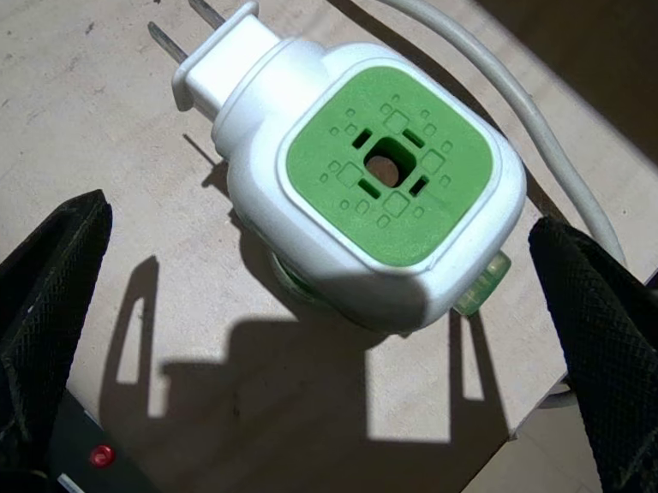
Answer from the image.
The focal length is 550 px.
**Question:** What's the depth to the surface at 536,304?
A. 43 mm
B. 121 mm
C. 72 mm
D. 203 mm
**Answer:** D.

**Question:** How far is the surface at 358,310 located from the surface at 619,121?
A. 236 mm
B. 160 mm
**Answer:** B.

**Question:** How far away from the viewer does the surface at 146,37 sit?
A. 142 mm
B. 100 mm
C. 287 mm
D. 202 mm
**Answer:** D.

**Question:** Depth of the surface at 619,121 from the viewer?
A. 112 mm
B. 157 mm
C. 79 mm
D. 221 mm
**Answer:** D.

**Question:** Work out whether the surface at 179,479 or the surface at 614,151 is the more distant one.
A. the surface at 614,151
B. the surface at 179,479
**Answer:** A.

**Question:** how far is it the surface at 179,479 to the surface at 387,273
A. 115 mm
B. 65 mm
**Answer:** A.

